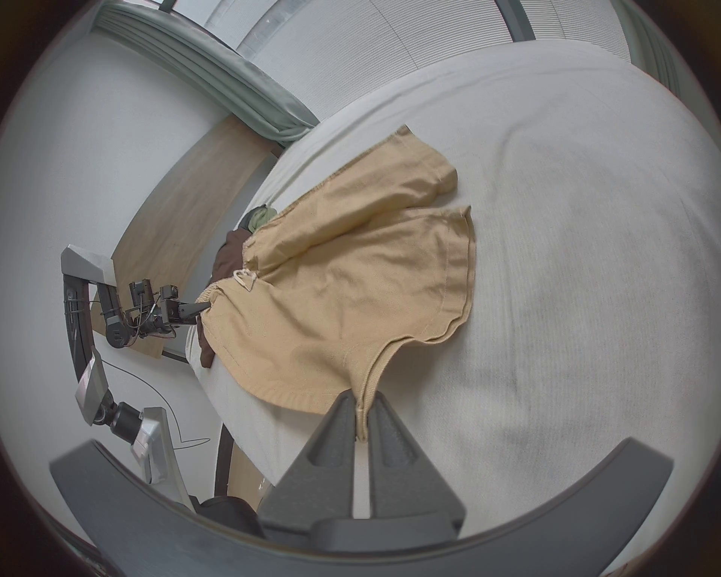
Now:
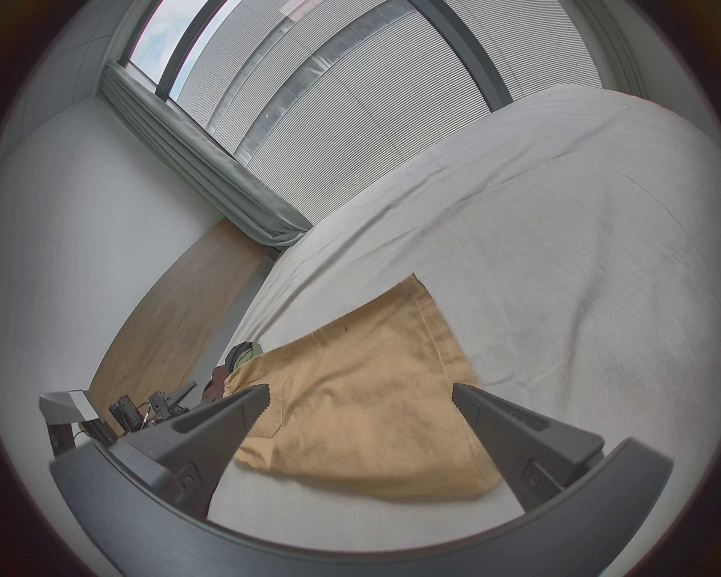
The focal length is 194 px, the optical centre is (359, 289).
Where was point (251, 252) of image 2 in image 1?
[257, 146]
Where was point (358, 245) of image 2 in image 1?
[369, 120]
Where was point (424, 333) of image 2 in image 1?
[415, 145]
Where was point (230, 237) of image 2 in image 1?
[236, 132]
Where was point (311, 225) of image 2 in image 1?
[318, 122]
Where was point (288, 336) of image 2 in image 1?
[303, 187]
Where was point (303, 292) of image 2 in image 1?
[315, 160]
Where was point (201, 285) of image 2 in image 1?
[209, 175]
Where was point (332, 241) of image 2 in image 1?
[342, 125]
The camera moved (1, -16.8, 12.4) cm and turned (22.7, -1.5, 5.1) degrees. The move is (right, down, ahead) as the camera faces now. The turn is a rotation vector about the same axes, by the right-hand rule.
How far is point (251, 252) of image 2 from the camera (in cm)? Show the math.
Same point in image 1: (257, 146)
Lens distortion: too large to triangulate
Depth by eye ≈ 117.9 cm
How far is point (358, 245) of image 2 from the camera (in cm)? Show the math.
Same point in image 1: (369, 120)
Lens distortion: too large to triangulate
Depth by eye ≈ 48.7 cm
